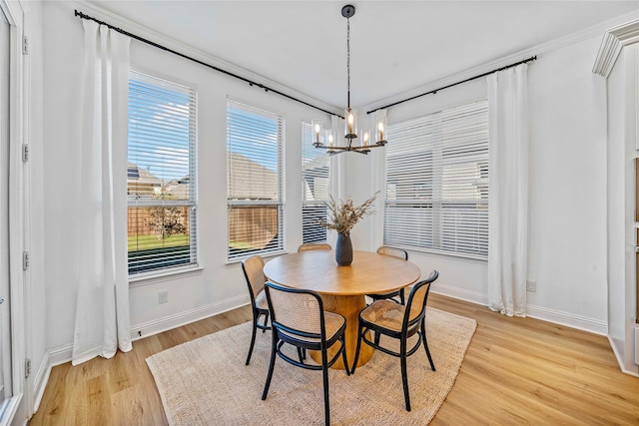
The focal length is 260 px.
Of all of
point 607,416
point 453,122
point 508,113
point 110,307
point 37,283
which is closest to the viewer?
point 607,416

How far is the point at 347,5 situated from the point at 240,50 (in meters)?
1.30

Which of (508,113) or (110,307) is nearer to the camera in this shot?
(110,307)

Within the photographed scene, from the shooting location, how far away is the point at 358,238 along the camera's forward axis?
4.67 m

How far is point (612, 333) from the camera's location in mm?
2355

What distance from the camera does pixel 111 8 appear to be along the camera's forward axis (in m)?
2.26

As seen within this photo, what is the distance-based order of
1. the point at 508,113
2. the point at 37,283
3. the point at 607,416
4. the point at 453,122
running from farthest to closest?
the point at 453,122 > the point at 508,113 > the point at 37,283 > the point at 607,416

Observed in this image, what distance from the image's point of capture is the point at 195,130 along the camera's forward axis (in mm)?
2920

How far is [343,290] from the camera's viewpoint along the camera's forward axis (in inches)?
65.4

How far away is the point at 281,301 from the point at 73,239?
6.20 ft

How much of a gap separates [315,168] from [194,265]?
7.54ft

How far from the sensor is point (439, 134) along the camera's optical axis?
3.66 m

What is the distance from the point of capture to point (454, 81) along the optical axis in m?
3.46

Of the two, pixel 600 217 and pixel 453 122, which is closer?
pixel 600 217

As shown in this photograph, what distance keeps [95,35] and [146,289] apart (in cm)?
227

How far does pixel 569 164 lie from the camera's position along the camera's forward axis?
8.87 feet

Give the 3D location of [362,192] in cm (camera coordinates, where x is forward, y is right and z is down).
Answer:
(454, 75, -36)

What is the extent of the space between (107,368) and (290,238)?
233cm

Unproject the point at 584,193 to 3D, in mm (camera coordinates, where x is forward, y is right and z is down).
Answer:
(2627, 2642, -199)

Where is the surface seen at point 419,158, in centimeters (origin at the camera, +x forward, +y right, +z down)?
(387, 147, -81)

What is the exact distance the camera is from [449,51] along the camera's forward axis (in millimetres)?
2893

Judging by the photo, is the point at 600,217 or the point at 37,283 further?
the point at 600,217

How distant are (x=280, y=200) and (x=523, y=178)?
9.66 ft
